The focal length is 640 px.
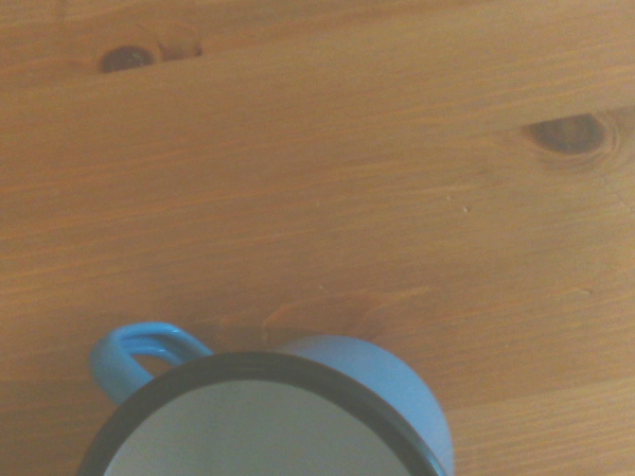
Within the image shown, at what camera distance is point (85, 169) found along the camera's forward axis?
230mm

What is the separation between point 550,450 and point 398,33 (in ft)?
0.51

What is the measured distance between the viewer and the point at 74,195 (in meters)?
0.23

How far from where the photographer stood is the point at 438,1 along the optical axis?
0.773ft

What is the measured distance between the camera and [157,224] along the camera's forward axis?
22.9 cm

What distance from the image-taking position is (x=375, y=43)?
23.4 centimetres

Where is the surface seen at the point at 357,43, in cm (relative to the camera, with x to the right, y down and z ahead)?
(1.5, -7.0, 23.4)

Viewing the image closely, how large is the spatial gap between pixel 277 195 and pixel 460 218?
0.07 meters

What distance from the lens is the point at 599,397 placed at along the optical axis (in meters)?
0.22

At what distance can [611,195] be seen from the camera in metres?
0.23

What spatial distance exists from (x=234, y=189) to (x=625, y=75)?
5.74 inches

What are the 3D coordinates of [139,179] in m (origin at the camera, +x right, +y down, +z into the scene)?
(-0.064, -0.021, 0.230)

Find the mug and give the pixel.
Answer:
[374, 384]

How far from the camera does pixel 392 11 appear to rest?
9.26 inches

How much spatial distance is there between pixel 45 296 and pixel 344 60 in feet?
0.44
